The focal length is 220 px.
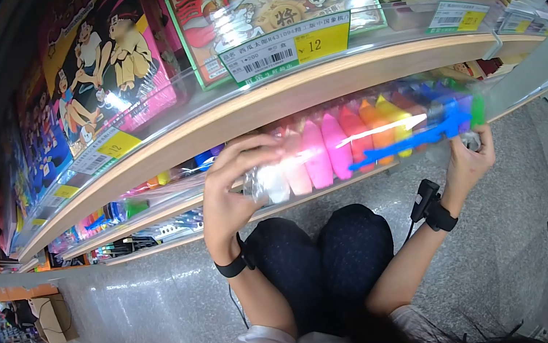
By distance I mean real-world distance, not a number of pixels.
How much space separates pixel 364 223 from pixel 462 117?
23.1 centimetres

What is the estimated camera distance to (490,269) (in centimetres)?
48.8

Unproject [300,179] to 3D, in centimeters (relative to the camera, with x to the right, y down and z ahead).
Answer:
(2.5, 0.7, 21.2)

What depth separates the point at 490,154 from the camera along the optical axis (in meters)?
0.179

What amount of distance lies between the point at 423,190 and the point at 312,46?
0.972 ft

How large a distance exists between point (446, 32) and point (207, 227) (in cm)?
31.1

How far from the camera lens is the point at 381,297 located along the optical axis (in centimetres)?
28.3

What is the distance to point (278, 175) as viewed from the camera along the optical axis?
211 millimetres

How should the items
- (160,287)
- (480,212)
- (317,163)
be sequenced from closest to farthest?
(317,163) → (480,212) → (160,287)

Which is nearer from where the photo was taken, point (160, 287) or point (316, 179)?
point (316, 179)

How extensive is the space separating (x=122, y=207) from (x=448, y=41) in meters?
0.534

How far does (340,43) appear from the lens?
125 mm

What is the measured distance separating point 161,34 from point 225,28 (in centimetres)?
5.5

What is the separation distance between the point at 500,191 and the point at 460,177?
70.7 cm

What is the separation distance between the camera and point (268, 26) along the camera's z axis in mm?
118

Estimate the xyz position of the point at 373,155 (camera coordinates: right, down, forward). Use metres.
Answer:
(0.090, -0.014, 0.189)

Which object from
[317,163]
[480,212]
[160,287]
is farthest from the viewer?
[160,287]

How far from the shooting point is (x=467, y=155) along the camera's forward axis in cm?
20.4

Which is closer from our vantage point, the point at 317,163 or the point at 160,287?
the point at 317,163

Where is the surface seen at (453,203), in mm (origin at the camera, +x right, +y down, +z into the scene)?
(245, 45, 230)

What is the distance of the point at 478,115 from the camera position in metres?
0.166

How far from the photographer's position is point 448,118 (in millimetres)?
170
